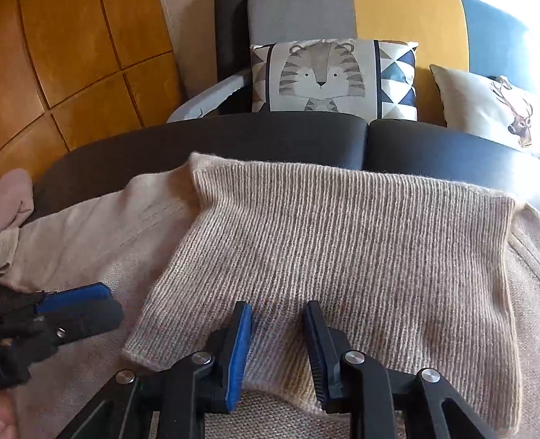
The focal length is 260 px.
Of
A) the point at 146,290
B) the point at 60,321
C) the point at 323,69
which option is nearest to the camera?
the point at 60,321

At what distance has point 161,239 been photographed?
184 mm

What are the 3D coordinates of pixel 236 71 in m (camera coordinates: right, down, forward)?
(-0.134, -0.589, 0.882)

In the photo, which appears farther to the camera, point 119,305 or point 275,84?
point 275,84

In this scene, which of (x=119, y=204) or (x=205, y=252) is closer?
(x=205, y=252)

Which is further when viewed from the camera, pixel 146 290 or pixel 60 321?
pixel 146 290

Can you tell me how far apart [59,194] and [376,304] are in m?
0.53

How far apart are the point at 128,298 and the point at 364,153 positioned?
0.26 m

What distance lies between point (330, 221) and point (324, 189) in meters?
0.03

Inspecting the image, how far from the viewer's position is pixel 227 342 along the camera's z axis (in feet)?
0.28

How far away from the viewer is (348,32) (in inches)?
24.65

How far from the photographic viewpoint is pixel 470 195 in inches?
5.38

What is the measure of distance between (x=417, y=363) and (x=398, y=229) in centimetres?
7.9

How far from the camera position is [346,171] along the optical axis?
173 mm

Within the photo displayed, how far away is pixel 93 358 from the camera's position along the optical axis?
0.12 meters

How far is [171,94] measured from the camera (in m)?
1.15

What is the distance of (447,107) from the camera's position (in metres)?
0.55

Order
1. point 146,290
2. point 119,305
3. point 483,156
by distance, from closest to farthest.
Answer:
1. point 119,305
2. point 146,290
3. point 483,156

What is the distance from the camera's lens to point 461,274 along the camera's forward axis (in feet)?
0.36

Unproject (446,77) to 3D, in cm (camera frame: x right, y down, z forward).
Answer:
(50.4, -43.1, 52.3)

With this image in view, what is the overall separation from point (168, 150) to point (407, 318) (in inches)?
13.98

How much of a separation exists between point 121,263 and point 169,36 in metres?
1.39

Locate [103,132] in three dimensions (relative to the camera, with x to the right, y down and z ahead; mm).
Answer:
(-667, -367, 828)
